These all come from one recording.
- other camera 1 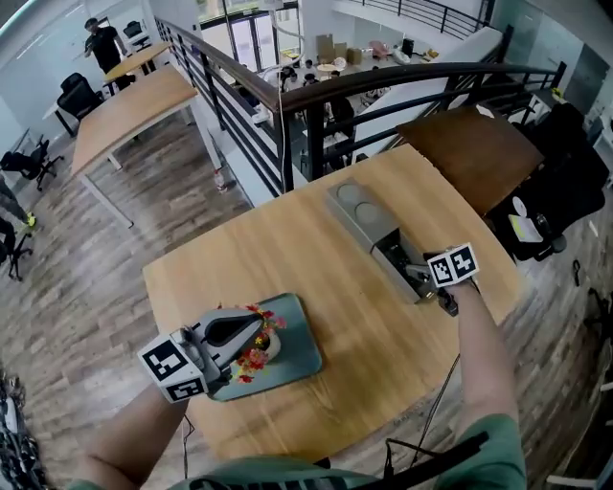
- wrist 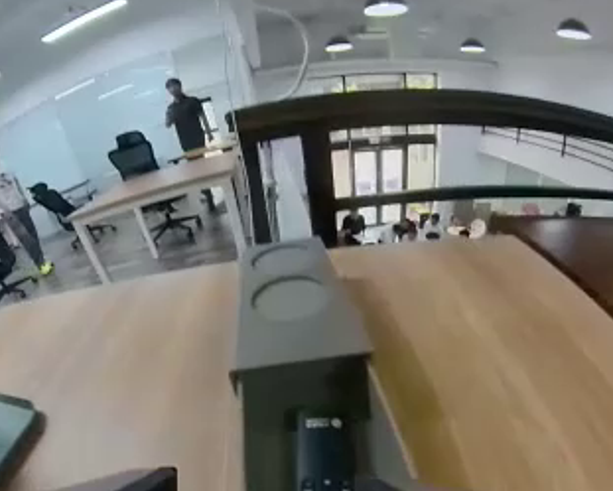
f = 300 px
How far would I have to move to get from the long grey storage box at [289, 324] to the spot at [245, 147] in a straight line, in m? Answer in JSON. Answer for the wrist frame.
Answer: {"estimate_m": 0.475}
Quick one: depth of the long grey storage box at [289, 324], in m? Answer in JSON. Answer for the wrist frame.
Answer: {"estimate_m": 0.261}
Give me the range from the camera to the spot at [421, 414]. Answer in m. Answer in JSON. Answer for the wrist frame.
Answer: {"estimate_m": 0.227}
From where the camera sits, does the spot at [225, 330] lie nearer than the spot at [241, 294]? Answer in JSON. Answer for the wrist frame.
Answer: {"estimate": false}
